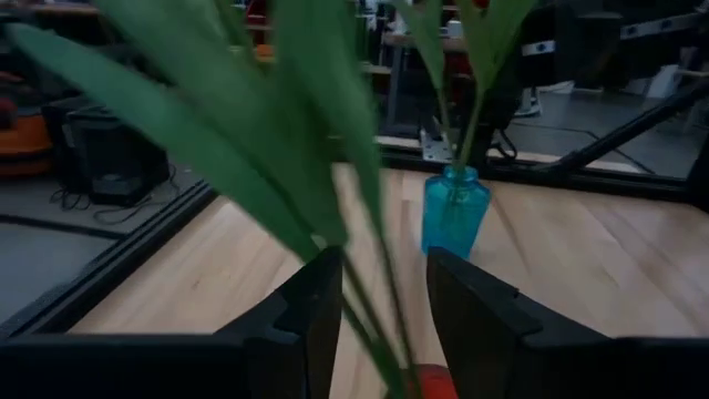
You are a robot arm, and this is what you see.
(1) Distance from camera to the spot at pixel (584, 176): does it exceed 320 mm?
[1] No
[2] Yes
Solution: [2] Yes
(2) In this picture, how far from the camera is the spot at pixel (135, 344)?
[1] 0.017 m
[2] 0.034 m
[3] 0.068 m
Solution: [2] 0.034 m
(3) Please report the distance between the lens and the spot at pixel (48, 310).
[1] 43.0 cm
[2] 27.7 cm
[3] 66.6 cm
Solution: [2] 27.7 cm
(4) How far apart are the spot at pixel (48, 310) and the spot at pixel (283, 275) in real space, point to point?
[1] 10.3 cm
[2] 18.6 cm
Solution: [2] 18.6 cm
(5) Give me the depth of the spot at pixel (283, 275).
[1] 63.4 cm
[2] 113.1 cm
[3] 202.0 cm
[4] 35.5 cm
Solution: [4] 35.5 cm
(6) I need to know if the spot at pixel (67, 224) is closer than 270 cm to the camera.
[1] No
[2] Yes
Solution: [2] Yes
